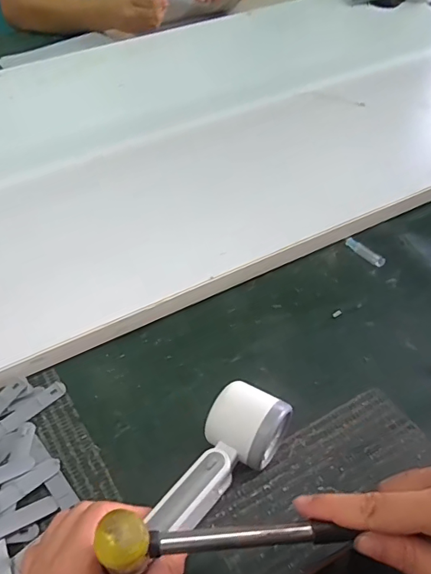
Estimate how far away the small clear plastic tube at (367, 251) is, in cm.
53.4
